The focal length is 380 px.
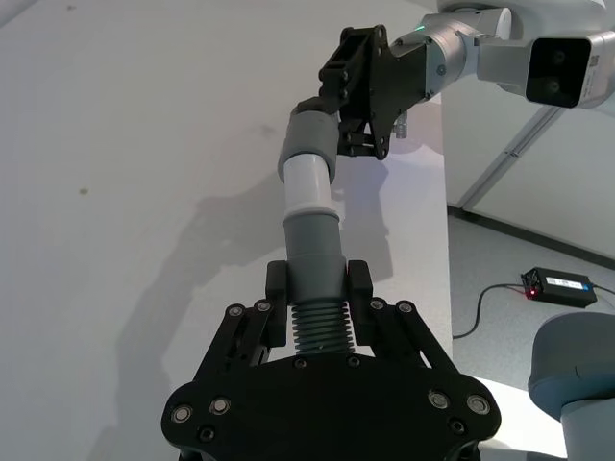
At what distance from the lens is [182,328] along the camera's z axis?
0.276 metres

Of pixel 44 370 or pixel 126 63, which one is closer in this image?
pixel 44 370

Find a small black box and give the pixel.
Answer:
(557, 282)

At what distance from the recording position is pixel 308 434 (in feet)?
0.359

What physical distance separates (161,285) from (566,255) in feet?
7.335

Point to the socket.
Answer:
(312, 134)

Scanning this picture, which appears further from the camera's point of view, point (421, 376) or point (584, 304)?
point (584, 304)

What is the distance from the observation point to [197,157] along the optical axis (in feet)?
1.259

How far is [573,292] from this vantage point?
1.681 metres

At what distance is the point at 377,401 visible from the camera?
0.118 metres

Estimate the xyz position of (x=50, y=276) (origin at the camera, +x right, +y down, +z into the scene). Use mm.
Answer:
(-180, 31, 263)

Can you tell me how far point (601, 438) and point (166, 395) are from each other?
437 mm

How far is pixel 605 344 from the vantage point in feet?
1.400

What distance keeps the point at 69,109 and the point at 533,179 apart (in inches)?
68.14

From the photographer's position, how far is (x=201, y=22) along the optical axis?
0.527m

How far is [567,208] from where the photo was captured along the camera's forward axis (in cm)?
168.1

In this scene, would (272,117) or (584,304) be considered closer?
(272,117)

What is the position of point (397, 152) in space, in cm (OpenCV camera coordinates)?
(11.5, -10.1, 47.8)

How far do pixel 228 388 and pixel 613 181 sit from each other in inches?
75.48
